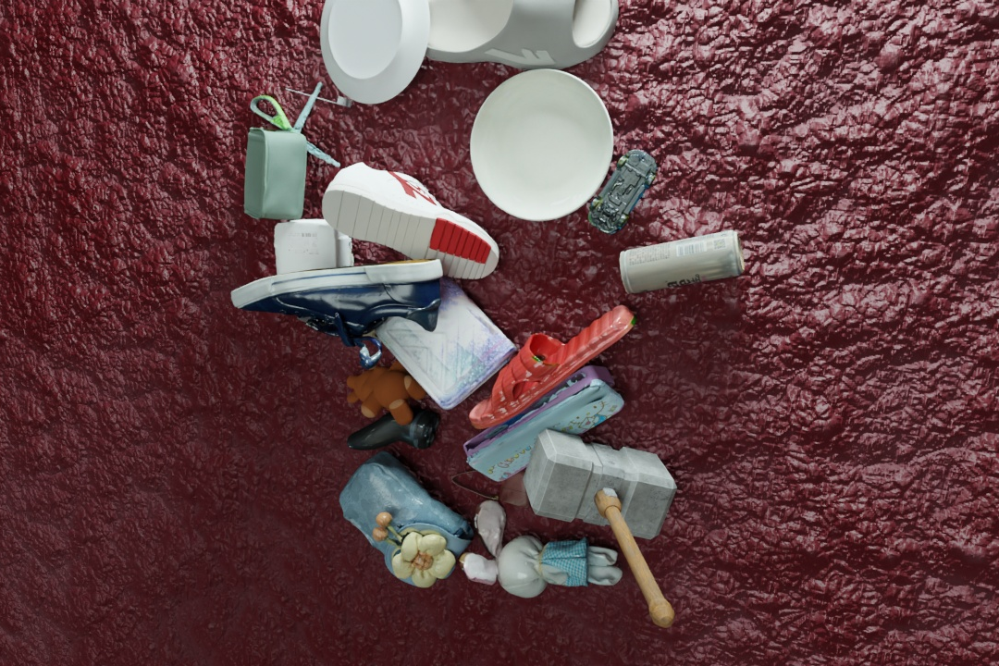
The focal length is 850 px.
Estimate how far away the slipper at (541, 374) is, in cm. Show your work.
Opposite edges: (469, 419), (624, 305)
Actual size across the view ~ 24.2 cm
Apparent size = sqrt((624 - 469)**2 + (419 - 305)**2) = 192 px
Depth = focal length * actual size / apparent size = 850 * 24.2 / 192 = 107.1 cm
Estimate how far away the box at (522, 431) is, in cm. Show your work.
Opposite edges: (471, 467), (613, 380)
Actual size across the view ~ 21.3 cm
Apparent size = sqrt((613 - 471)**2 + (467 - 380)**2) = 167 px
Depth = focal length * actual size / apparent size = 850 * 21.3 / 167 = 108.4 cm
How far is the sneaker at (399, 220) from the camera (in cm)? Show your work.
Opposite edges: (327, 187), (499, 257)
Actual size across the view ~ 24.3 cm
Apparent size = sqrt((499 - 327)**2 + (257 - 187)**2) = 186 px
Depth = focal length * actual size / apparent size = 850 * 24.3 / 186 = 111.0 cm
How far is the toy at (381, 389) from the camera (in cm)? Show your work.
Opposite edges: (347, 394), (426, 394)
Actual size across the view ~ 10.9 cm
Apparent size = 426 - 347 = 79 px
Depth = focal length * actual size / apparent size = 850 * 10.9 / 79 = 117.3 cm
